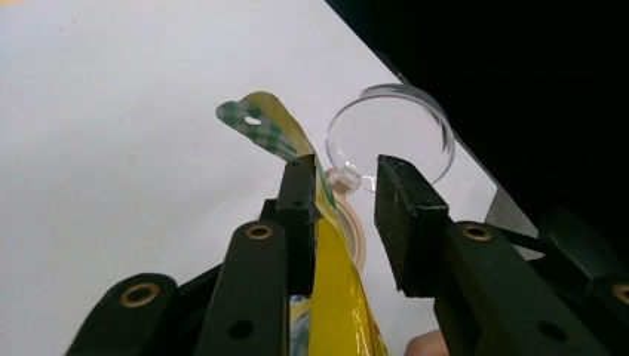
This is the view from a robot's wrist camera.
the point at [94, 264] depth estimate: 9.1 in.
excess range of the point at [103, 193] relative to the point at [399, 233]: 6.5 in.
distance camera to the point at [48, 100]: 10.1 in.
the point at [224, 67] distance from lens: 13.7 in.
the point at [175, 20] to the point at [54, 39] depth separation: 2.5 in.
distance the point at [48, 100] to the point at [103, 193]: 3.6 in.
Euclidean the point at [224, 67]–the point at [399, 233]: 12.5 in.
